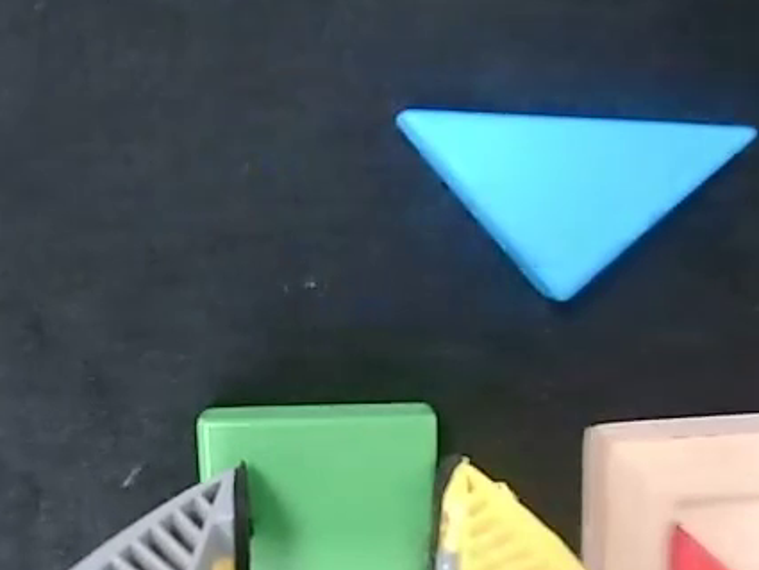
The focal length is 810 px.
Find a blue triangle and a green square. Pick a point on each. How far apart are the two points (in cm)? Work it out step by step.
Blue triangle: at (574, 176), depth ≈ 10.7 cm
Green square: at (333, 463), depth ≈ 11.6 cm
Gap in the image plane ≈ 5.0 cm
Depth gap = 11.6 − 10.7 = 0.9 cm
Distance = √(gap in the image plane² + depth gap²) = √(5.0² + 0.9²) = 5.1 cm
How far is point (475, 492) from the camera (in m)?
0.112
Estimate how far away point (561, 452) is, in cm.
12.3
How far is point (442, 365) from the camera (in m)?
0.120
